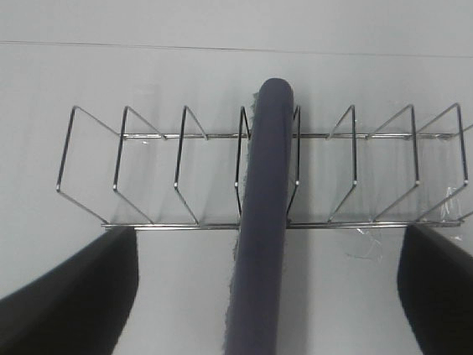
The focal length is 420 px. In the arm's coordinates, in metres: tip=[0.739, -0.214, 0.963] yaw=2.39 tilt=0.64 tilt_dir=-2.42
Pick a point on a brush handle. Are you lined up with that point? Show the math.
Brush handle: at (252, 313)
Spot straight below the gripper: (248, 258)
Offset right in the picture ≈ 0.002 m
Offset up in the picture ≈ -0.027 m
Picture right, in the arm's axes = (cos(yaw), sin(yaw)) = (cos(2.39), sin(2.39)) = (-0.731, 0.683)
Picture up, in the arm's axes = (-sin(yaw), cos(yaw)) = (-0.683, -0.731)
Move = offset right × picture right + offset up × picture up = 0.002 × (-0.731, 0.683) + (-0.027) × (-0.683, -0.731) = (0.017, 0.021) m
Goal = tip + move = (0.739, -0.214) + (0.017, 0.021) = (0.756, -0.193) m
Distance to move = √(0.017² + 0.021²) = 0.027 m
Lined up (within 0.02 m)? 0.027 ≥ 0.02, so no
